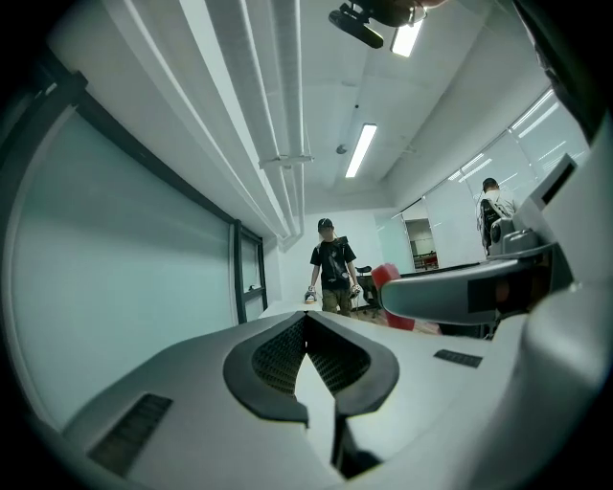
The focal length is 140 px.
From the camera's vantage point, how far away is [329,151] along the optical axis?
101.78 inches

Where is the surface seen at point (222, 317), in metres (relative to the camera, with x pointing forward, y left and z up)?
(1.161, 0.770, -0.701)

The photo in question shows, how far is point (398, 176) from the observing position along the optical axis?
3.260 m

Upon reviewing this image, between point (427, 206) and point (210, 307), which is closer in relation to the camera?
point (210, 307)

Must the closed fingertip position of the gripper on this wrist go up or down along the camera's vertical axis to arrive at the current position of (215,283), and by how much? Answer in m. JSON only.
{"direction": "down", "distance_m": 0.312}

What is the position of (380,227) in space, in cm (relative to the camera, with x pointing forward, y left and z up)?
(353.5, -198.7, 40.5)

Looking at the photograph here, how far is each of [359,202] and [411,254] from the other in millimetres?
1985

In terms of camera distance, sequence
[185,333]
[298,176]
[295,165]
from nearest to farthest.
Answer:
[185,333] < [295,165] < [298,176]

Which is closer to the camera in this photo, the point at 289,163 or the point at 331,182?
the point at 289,163

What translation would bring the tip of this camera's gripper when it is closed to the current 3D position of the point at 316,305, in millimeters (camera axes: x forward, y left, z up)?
(1351, -114, -619)

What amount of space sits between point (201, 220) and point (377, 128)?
3102 mm

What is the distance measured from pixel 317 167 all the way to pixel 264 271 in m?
2.454

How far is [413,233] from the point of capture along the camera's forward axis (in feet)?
11.901

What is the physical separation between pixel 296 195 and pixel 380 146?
2393mm

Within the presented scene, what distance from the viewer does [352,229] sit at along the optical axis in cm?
354.4

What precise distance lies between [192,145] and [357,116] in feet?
8.220

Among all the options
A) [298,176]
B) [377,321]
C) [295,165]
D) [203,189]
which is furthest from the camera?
[377,321]

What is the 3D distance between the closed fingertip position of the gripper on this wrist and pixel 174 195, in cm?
112.7

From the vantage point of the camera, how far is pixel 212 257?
3.757 ft

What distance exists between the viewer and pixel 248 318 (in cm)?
169.3

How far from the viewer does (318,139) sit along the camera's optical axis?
2.254m

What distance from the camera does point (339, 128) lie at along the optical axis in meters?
2.076

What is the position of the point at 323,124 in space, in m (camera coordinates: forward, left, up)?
(1.967, -0.298, 1.925)

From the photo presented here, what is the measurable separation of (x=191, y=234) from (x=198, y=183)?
1.230ft

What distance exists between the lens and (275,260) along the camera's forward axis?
240.9 centimetres

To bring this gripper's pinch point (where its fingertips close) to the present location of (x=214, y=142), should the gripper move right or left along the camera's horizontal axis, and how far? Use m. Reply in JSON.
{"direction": "left", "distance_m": 0.560}

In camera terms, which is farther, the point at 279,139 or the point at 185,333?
the point at 279,139
